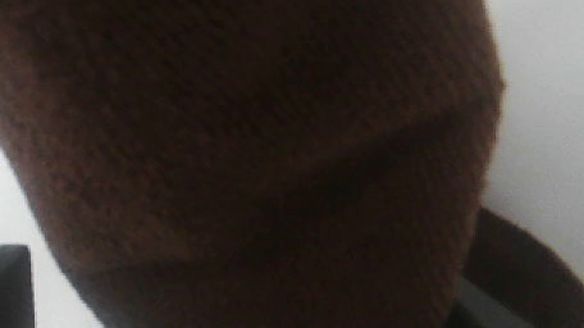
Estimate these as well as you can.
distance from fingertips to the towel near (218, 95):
0.06 meters.
